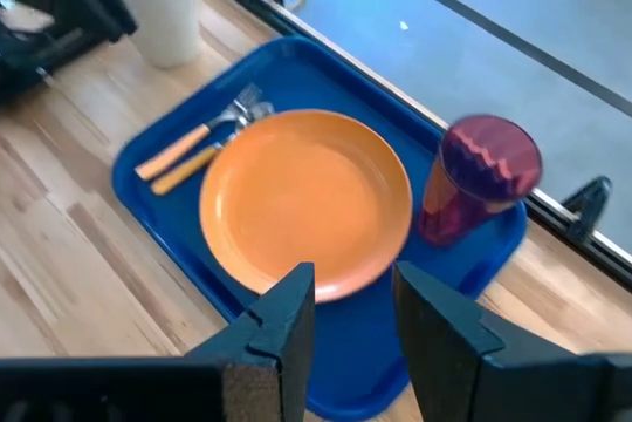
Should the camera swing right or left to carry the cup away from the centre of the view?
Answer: left
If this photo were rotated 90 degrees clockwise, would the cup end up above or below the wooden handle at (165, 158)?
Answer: below
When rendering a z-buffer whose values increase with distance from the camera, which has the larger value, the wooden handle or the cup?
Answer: the wooden handle
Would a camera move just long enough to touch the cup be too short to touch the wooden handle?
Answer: yes
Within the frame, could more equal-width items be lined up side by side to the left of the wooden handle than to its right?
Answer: no
